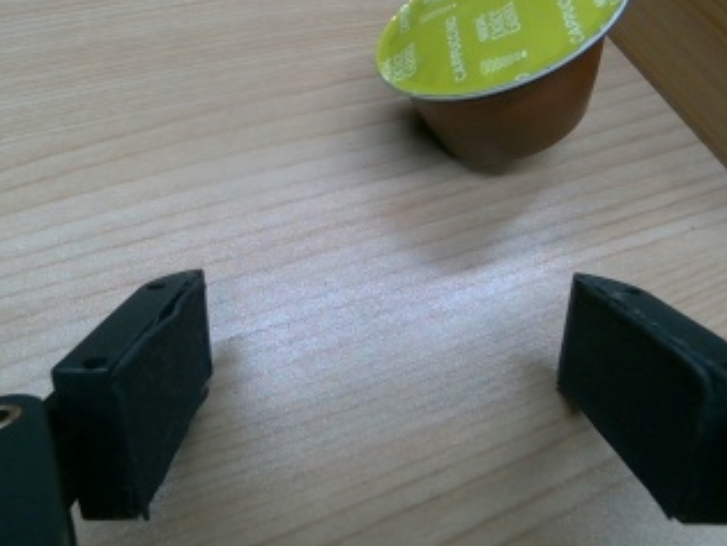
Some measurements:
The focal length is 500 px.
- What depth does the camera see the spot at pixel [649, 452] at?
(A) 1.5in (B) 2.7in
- (B)
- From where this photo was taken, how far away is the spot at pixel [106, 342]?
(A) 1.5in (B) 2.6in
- (B)
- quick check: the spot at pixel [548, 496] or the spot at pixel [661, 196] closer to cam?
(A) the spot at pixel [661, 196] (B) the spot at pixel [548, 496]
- (B)
